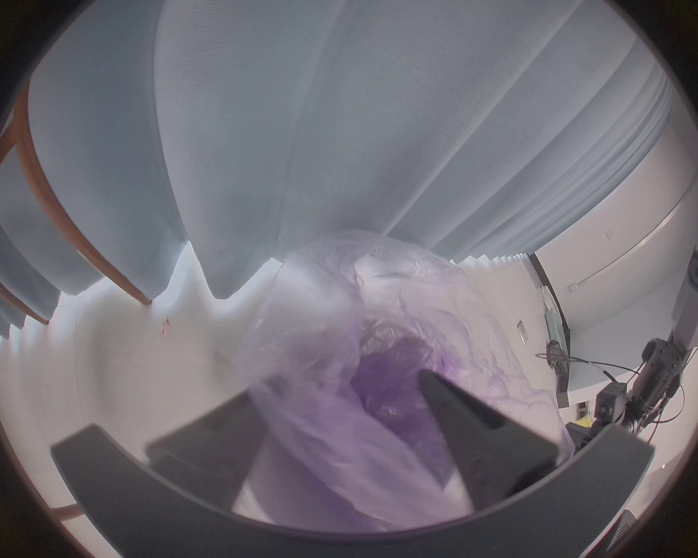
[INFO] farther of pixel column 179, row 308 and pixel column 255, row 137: Pixel column 179, row 308
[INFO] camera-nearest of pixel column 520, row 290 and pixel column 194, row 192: Pixel column 194, row 192
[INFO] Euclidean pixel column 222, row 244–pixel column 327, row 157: 16.5 centimeters
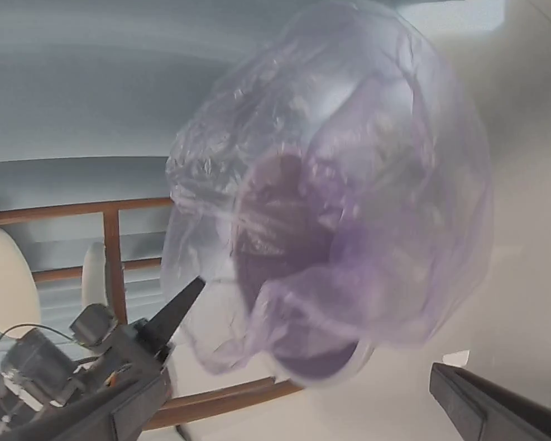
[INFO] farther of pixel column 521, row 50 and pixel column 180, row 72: Pixel column 180, row 72
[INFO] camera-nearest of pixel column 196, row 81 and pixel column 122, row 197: Pixel column 196, row 81
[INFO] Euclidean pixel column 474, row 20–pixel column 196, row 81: 37.6 centimeters
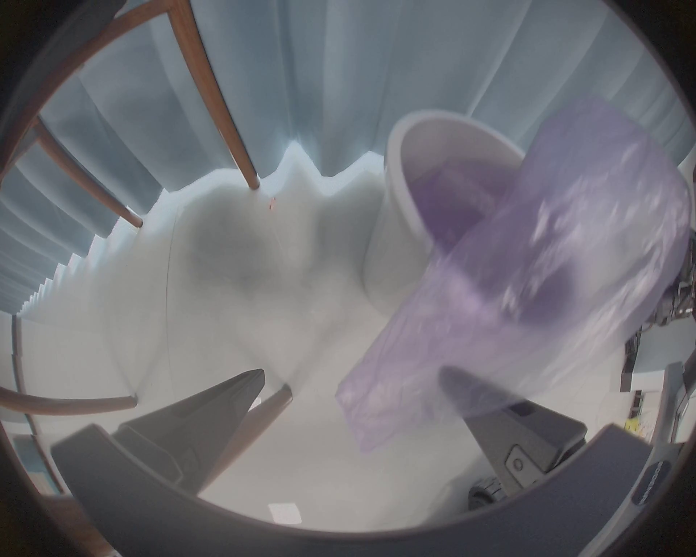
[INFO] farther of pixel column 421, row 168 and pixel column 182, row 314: Pixel column 182, row 314
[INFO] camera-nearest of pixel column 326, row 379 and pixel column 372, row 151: Pixel column 326, row 379
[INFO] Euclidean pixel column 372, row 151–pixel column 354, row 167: 5.9 centimeters
